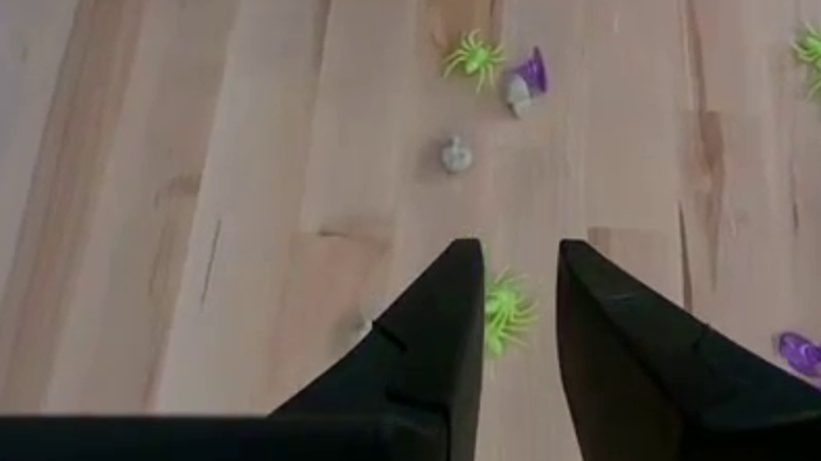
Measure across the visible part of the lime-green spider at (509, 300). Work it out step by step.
Actual size ≈ 3.0 cm
Opposite edges: (509, 273), (509, 343)
Size in the image = 343 - 273 = 70 px
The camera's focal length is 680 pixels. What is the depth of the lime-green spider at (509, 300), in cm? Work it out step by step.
Depth = focal length · actual size / size in the image = 680 · 3.0 / 70 = 29.1 cm
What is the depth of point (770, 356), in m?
0.294
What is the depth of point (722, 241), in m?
0.310
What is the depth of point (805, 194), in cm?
32.0
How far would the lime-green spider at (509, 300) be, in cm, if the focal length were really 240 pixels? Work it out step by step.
Depth = focal length · actual size / size in the image = 240 · 3.0 / 70 = 10.3 cm
